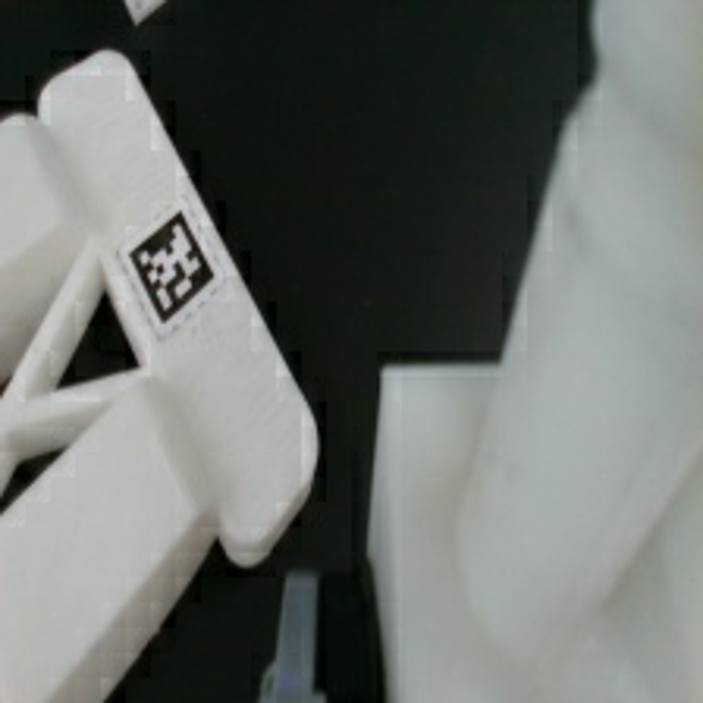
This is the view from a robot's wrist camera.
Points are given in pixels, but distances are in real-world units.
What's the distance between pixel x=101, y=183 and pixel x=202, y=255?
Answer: Approx. 3.7 cm.
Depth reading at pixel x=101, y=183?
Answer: Approx. 17.1 cm.
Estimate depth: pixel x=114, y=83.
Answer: Approx. 18.5 cm.
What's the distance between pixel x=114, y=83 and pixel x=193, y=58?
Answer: Approx. 3.5 cm.
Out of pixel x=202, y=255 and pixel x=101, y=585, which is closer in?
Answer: Pixel x=101, y=585.
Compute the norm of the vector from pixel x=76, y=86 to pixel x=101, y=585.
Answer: Approx. 10.9 cm.
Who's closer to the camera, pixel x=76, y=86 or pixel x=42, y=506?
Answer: Pixel x=42, y=506.
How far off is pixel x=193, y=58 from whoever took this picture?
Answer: Approx. 20.9 cm.
